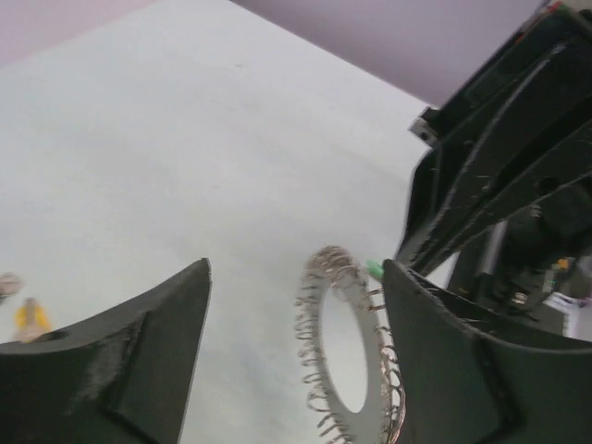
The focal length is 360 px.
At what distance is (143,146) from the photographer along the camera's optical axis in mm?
498

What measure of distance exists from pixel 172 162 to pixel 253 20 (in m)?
0.412

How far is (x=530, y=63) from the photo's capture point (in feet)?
0.487

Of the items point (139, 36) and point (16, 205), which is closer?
point (16, 205)

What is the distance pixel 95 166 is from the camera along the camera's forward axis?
1.529 ft

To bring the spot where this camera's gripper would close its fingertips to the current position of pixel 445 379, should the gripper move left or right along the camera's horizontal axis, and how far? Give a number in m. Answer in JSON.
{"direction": "right", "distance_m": 0.037}

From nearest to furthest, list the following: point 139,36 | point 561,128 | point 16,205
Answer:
point 561,128 < point 16,205 < point 139,36

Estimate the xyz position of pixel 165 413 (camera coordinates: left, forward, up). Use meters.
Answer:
(0.038, 0.100, -0.053)

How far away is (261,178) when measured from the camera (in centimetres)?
51.0

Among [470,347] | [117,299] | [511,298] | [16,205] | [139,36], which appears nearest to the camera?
[470,347]

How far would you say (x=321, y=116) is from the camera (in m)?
0.611

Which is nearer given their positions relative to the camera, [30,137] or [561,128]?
[561,128]

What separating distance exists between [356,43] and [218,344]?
662 mm

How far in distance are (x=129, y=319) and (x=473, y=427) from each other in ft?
0.263

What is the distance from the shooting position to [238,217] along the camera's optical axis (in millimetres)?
466

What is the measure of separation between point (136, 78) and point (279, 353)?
478mm

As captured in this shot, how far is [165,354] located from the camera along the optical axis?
0.100 m

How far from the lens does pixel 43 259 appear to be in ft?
1.271

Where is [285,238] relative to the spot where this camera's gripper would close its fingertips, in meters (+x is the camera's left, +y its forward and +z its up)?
(0.016, 0.313, 0.001)

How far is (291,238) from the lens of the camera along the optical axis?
0.464 metres

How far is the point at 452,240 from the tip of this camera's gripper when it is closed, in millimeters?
79

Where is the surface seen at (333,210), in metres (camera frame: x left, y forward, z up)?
(-0.048, 0.503, 0.020)

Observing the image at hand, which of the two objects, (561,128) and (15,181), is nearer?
(561,128)

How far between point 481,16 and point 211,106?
1.593 feet

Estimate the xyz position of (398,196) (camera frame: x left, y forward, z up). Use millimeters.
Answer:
(-149, 542, 42)

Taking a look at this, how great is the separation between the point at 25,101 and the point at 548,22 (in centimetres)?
60.5

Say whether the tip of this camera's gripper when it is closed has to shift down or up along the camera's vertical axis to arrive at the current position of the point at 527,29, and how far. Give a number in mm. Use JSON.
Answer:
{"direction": "up", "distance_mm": 97}
